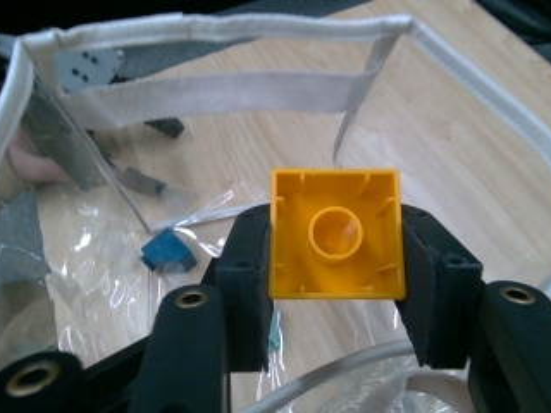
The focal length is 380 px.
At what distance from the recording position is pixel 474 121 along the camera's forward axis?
1.310 ft

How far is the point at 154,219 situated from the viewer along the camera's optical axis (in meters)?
0.371

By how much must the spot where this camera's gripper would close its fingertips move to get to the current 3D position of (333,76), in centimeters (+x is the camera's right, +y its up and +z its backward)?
(1.8, 8.2, -10.5)

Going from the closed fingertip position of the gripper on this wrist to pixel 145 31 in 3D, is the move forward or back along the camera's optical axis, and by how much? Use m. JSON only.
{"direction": "forward", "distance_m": 0.075}

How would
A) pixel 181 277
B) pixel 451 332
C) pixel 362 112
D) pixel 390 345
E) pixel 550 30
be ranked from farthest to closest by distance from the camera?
pixel 550 30
pixel 362 112
pixel 181 277
pixel 390 345
pixel 451 332

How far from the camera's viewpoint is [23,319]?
0.333m

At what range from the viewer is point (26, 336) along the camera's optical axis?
1.065 feet

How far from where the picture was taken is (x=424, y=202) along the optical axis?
1.168 ft

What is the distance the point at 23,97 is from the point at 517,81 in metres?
0.482

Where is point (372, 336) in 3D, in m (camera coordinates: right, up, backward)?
(0.079, -0.106, -0.299)

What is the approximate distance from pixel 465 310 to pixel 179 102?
21.4 centimetres

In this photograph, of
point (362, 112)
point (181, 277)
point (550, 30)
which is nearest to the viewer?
point (181, 277)

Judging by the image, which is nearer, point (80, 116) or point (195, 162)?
point (80, 116)

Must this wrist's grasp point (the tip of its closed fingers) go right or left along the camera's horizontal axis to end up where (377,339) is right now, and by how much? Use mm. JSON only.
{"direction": "right", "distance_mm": 67}

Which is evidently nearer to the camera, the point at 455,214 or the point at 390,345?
the point at 390,345

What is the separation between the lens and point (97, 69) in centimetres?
30.9

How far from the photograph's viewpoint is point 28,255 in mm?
362

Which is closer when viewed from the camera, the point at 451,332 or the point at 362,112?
the point at 451,332

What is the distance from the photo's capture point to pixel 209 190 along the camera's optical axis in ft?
1.256

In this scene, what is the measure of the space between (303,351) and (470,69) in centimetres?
23.2

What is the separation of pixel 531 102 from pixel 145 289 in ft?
1.490

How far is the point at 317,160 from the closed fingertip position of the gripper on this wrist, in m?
0.285

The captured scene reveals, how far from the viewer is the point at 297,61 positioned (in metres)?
0.469

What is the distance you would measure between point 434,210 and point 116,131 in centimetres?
35.1

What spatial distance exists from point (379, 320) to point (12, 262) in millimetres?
336

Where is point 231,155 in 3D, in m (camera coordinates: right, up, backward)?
(-0.046, 0.054, -0.402)

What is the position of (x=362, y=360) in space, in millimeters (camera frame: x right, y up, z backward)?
(22, -39, -94)
